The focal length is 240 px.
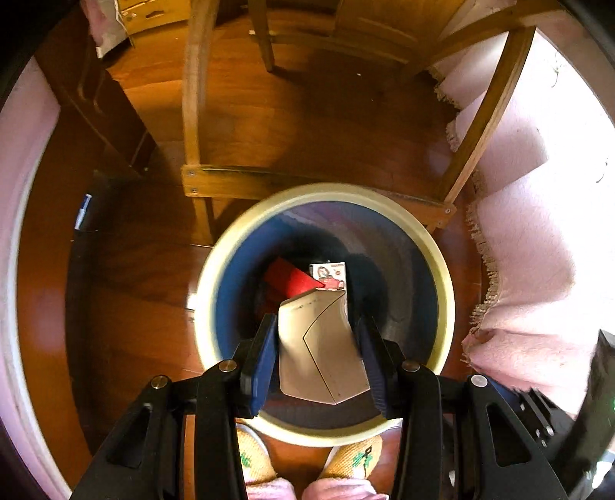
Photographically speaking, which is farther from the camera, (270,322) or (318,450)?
(318,450)

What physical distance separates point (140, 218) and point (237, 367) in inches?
19.61

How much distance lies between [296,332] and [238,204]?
15.29 inches

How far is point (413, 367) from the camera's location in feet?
0.230

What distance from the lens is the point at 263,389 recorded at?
0.248 feet

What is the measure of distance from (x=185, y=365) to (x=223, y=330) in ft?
0.985

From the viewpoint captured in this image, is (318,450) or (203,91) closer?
(203,91)

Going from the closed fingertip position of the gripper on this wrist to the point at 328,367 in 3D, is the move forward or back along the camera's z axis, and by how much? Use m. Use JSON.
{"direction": "back", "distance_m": 0.029}

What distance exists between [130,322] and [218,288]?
38.5 cm

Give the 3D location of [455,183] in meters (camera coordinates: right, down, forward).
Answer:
(0.251, -0.138, 0.349)

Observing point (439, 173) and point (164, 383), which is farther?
point (439, 173)

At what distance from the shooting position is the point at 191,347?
391mm

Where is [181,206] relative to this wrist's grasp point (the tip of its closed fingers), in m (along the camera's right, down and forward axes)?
(-0.274, -0.148, 0.295)

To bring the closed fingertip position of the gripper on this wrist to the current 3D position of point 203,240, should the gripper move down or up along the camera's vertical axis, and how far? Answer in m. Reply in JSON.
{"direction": "up", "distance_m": 0.074}

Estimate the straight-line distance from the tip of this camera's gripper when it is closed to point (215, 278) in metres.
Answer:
0.089

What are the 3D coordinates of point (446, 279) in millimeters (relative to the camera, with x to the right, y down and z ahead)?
(151, 21, 238)

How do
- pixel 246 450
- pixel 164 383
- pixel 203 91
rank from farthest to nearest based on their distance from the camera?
pixel 246 450 → pixel 203 91 → pixel 164 383

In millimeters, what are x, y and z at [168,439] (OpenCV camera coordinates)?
(-42, 51, 43)

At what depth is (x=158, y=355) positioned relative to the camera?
1.229ft

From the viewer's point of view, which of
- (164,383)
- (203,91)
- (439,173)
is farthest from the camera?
(439,173)

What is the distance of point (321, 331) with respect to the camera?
0.340 feet

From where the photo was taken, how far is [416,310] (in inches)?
10.94

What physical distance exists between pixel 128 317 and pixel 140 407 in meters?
0.473

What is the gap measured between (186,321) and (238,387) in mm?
400

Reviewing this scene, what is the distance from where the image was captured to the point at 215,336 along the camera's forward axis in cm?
17.0

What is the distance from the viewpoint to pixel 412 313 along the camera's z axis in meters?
0.282

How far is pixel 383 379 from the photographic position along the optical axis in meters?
0.070
